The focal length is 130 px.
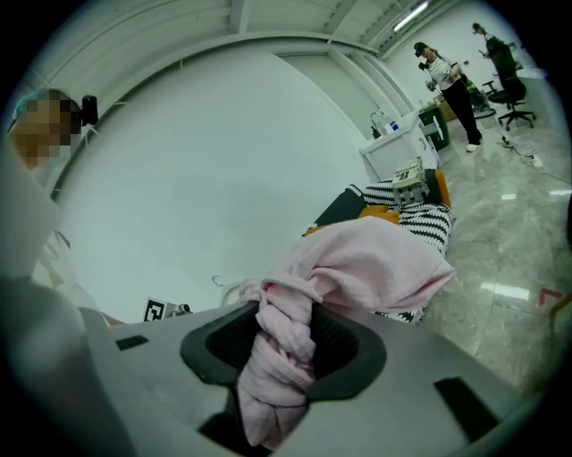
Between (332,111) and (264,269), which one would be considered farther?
(332,111)

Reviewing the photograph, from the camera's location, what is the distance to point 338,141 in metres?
1.02

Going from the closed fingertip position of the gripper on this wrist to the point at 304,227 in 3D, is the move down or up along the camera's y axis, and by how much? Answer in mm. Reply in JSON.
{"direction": "up", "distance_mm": 78}

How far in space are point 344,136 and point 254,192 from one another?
99.6 cm

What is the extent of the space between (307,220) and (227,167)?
2.107 ft

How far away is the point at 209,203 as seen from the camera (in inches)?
29.73

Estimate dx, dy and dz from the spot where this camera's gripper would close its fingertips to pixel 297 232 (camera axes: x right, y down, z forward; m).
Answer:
(0.078, -0.041, 0.805)

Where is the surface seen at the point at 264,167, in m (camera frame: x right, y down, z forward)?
(-0.151, -0.425, 0.849)

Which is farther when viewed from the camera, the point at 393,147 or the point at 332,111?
the point at 332,111

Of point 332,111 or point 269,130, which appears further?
point 332,111

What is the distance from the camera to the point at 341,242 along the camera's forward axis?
0.10 metres

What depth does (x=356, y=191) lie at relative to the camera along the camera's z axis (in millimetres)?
967

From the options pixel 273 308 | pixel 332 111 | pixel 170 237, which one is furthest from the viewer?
pixel 332 111

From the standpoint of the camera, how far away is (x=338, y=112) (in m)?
1.03

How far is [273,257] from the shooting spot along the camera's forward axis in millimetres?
865

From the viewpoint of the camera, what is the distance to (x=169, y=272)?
676 mm

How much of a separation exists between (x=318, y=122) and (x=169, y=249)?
4.859 ft

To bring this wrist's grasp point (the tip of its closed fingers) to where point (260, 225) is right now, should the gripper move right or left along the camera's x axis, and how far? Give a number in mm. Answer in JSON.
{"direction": "left", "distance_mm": 158}

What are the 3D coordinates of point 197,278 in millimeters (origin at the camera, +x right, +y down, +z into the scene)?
(-558, 295, 729)

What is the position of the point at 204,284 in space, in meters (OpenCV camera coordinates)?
(-0.516, 0.336, 0.740)

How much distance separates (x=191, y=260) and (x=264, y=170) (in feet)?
2.41

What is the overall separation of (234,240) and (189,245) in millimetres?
282

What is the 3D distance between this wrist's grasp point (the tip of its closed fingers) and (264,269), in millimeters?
776

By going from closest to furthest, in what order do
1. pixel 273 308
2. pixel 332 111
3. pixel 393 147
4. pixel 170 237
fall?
pixel 273 308
pixel 170 237
pixel 393 147
pixel 332 111

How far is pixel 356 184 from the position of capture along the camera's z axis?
1.06 metres

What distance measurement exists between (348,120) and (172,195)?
1642mm

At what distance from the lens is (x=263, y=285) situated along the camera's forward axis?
100mm
